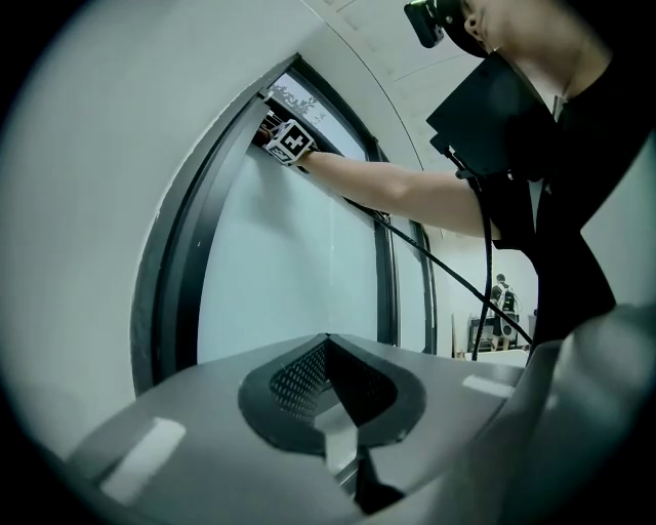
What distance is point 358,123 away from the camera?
3.620 feet

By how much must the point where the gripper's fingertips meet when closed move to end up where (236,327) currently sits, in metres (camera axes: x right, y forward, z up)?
(-0.217, 0.195, -0.100)

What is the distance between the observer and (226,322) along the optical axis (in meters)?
0.291

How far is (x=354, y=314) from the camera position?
635 millimetres

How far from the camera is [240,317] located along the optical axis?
0.317 meters

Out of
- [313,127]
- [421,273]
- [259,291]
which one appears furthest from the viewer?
[421,273]

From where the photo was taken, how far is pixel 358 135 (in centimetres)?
120.1

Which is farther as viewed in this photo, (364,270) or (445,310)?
(445,310)

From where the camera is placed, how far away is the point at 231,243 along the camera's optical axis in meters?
0.327

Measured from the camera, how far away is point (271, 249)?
405 mm

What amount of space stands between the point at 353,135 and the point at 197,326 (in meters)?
1.569

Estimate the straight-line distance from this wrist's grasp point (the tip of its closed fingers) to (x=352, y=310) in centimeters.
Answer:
55.1

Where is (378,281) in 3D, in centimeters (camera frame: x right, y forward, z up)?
(28.4, 84.6, -12.0)

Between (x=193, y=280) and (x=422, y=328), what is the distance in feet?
7.266

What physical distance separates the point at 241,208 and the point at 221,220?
0.207 ft

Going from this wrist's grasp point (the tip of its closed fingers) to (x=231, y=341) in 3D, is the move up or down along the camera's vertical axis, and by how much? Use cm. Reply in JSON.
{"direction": "down", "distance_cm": 12.9}

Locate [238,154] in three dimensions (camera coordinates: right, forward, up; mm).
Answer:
(-195, 270, 231)

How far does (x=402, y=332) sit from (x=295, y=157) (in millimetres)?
1256

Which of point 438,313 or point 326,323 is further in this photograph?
point 438,313

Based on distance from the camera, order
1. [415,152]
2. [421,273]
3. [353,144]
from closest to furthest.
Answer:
[353,144] < [415,152] < [421,273]

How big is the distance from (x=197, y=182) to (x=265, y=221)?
0.208 m

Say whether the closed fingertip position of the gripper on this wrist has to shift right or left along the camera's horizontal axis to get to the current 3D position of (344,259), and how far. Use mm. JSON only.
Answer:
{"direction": "right", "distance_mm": 62}

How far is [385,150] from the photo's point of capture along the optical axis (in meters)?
1.399

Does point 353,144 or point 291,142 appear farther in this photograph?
point 353,144

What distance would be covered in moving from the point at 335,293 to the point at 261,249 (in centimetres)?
31.3

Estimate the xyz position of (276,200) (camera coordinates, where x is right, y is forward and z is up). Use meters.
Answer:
(-0.159, 0.441, 0.183)

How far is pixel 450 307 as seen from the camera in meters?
2.572
